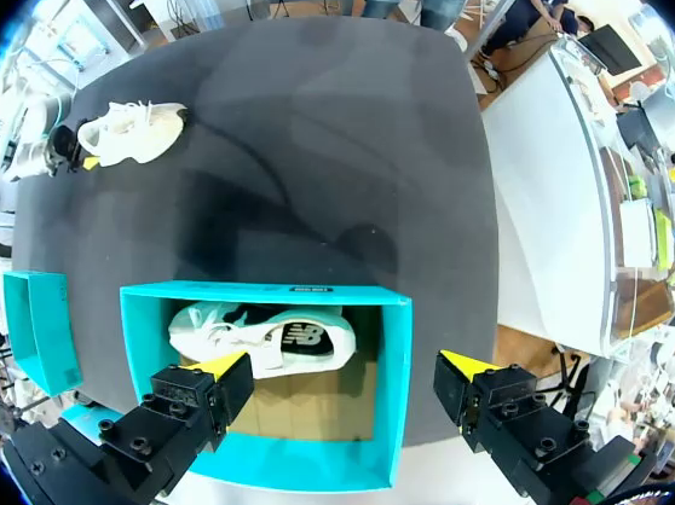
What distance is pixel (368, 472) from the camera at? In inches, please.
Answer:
11.3 in
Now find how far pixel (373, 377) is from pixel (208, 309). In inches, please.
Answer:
11.1 in
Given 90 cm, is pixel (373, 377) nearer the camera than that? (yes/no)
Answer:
Yes
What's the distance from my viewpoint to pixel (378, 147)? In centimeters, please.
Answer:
41.7 cm
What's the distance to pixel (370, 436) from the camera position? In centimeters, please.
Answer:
38.2 cm
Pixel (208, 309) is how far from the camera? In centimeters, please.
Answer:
31.7 cm
